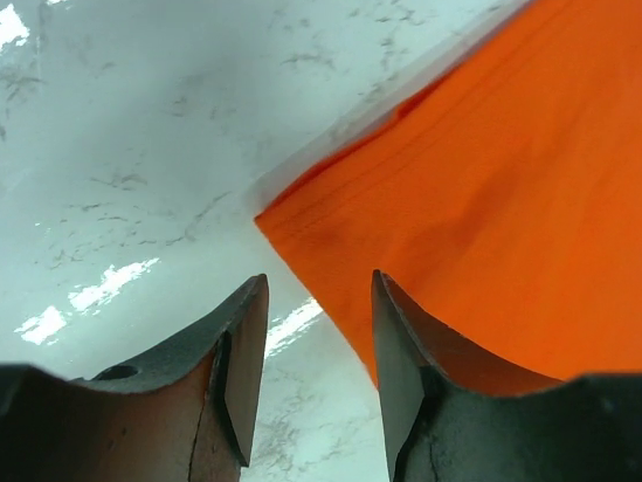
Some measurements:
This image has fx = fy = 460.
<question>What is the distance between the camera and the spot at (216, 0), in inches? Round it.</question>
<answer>6 inches</answer>
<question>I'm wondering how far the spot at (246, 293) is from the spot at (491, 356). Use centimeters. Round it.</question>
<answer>7 centimeters</answer>
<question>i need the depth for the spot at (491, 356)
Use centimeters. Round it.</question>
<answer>8 centimeters</answer>
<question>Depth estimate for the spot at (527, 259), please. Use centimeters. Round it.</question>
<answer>24 centimeters</answer>
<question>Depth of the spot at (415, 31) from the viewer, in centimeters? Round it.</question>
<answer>17 centimeters</answer>
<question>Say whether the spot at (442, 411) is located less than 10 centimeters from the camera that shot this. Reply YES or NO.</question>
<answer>YES</answer>
